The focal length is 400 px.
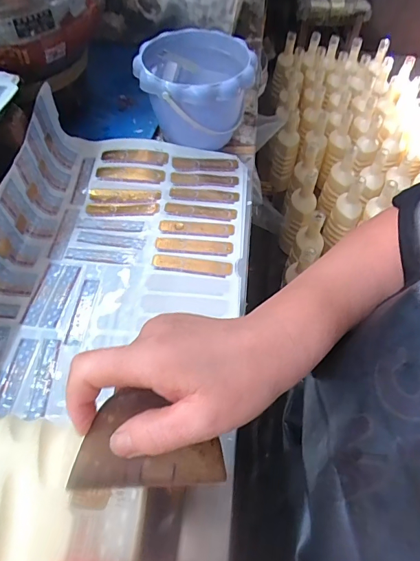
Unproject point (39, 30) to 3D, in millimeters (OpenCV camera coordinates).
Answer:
(-189, -275, 464)

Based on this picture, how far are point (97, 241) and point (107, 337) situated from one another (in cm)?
13.7

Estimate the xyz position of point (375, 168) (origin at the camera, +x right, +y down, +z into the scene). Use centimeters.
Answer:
(46.3, -31.0, 112.2)

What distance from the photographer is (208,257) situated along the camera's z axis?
1.560 feet

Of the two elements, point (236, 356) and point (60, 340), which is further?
point (60, 340)

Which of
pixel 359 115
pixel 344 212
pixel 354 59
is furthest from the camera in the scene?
pixel 354 59

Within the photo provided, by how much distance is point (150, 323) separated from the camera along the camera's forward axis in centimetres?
23.8

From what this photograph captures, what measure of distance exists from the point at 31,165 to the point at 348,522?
47.4 centimetres

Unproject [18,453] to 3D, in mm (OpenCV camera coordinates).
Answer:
(-108, 98, 222)

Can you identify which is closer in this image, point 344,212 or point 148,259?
point 148,259

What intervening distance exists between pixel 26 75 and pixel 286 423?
0.484 m

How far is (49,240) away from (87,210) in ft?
0.207

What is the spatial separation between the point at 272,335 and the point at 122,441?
0.106 meters

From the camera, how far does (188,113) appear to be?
506 mm

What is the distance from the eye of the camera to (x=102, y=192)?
1.759 ft

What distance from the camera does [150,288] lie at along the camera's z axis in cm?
44.6

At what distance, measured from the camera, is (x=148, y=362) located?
0.699 ft

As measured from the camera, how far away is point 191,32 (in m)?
0.563

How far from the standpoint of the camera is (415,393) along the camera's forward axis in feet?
0.641

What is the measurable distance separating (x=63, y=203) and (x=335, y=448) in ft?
1.458

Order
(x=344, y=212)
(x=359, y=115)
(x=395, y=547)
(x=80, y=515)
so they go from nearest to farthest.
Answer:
(x=395, y=547) → (x=80, y=515) → (x=344, y=212) → (x=359, y=115)

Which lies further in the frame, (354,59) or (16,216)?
(354,59)

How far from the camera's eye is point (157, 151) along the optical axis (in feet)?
1.849
